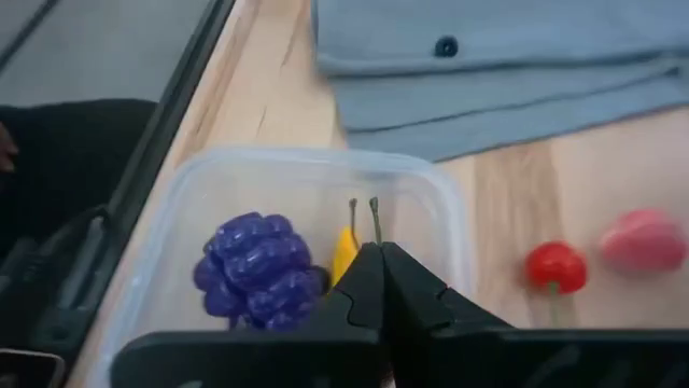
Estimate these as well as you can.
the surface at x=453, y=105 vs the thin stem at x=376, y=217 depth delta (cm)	3.7
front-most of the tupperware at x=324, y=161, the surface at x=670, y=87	tupperware at x=324, y=161
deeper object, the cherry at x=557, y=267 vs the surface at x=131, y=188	surface at x=131, y=188
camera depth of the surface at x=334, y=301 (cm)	6.9
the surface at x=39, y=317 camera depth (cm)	14.2
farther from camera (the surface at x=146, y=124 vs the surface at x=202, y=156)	surface at x=146, y=124
